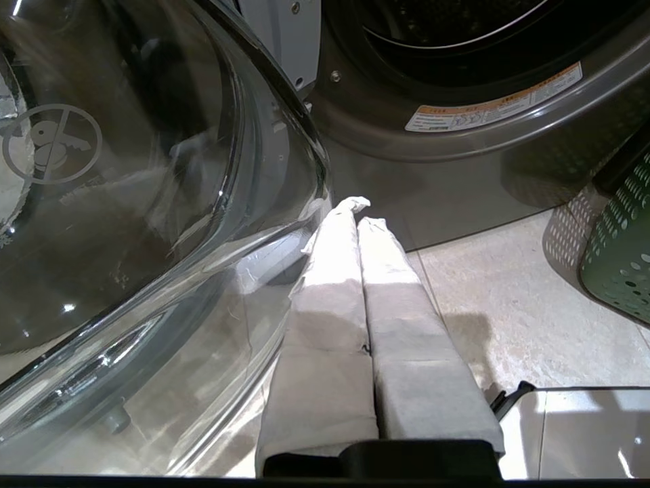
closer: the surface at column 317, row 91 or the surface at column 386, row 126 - The surface at column 317, row 91.
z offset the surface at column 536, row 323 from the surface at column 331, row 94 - 302 mm.
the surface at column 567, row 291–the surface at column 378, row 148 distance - 505 mm.
